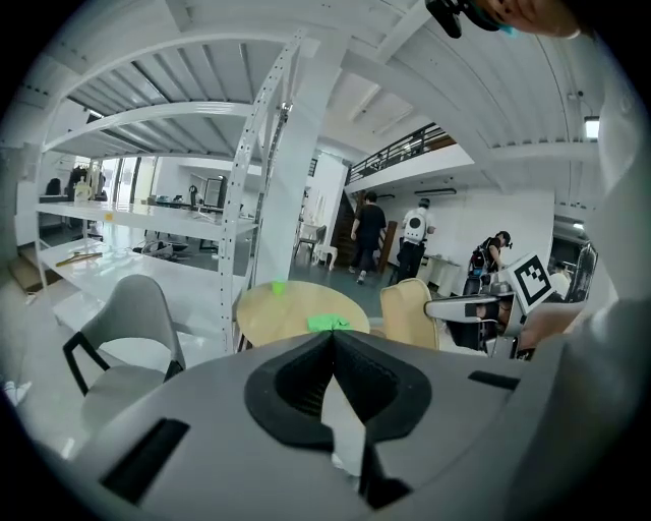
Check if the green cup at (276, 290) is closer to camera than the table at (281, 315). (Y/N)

N

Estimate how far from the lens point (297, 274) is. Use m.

2.40

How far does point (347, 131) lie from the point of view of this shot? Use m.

5.02

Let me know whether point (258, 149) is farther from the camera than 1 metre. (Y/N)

N

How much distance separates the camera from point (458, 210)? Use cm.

279

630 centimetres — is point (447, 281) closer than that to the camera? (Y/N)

Y

